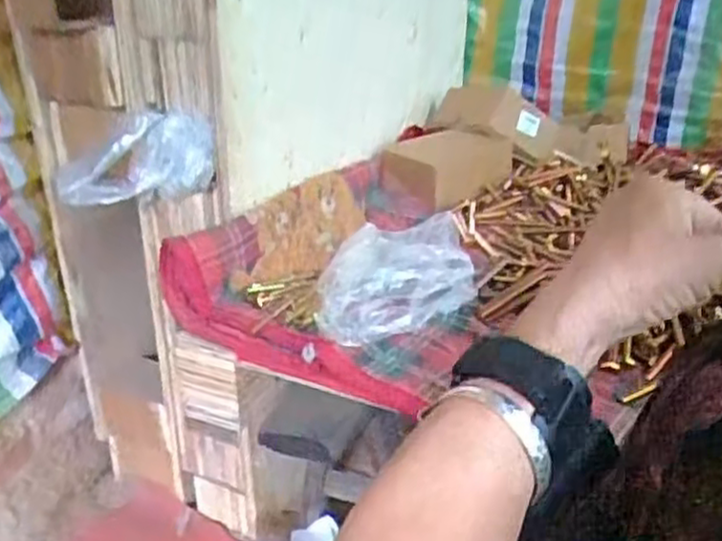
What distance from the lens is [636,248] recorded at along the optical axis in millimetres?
357

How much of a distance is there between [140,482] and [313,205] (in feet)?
1.826

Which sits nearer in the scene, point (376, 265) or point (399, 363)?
point (399, 363)

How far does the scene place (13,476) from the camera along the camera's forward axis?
3.473 feet

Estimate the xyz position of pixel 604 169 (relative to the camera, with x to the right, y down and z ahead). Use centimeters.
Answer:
(43.9, -18.1, 133.3)

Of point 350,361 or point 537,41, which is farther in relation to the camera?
point 537,41

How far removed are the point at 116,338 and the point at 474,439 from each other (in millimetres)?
929

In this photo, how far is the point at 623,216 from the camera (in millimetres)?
379

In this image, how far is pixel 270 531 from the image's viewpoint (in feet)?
3.807

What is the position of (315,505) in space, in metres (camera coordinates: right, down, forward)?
(-0.065, 0.335, 1.070)

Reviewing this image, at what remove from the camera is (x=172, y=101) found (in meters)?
0.839

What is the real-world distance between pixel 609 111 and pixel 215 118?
111.1 cm

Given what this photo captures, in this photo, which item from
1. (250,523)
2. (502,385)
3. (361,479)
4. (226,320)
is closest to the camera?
(502,385)

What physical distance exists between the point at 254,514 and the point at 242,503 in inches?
1.09

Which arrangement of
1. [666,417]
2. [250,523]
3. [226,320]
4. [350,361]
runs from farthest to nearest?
[250,523], [226,320], [350,361], [666,417]

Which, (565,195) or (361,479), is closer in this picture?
(361,479)

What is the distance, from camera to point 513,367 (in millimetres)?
311

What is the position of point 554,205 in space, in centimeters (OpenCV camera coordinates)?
(30.8, -10.3, 118.2)

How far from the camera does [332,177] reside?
41.70 inches

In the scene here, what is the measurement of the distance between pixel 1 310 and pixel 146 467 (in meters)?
0.376

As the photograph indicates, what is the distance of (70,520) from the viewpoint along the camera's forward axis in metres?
1.134

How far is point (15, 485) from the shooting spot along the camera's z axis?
3.494 feet

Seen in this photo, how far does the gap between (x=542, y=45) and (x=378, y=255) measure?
1.006m
